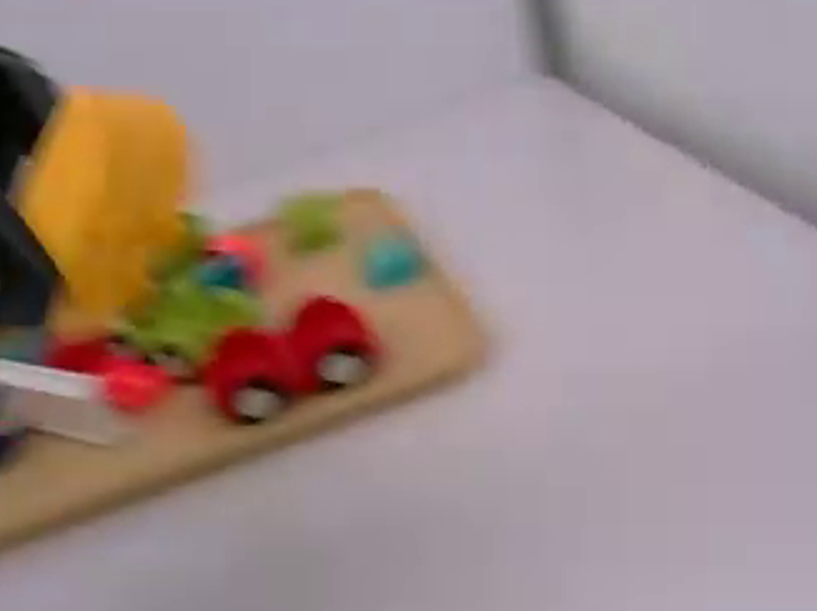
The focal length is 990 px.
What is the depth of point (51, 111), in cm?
26.1
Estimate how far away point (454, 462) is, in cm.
45.2
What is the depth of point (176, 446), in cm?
51.7
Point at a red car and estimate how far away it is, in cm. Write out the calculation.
Pixel: (259, 369)
Edges: (208, 392), (368, 327)
Size in the image = √((368 - 208)² + (392 - 327)²) = 173 px
Physical size ≈ 9.0 cm
Distance = focal length · physical size / size in the image = 990 · 9.0 / 173 = 51.5 cm
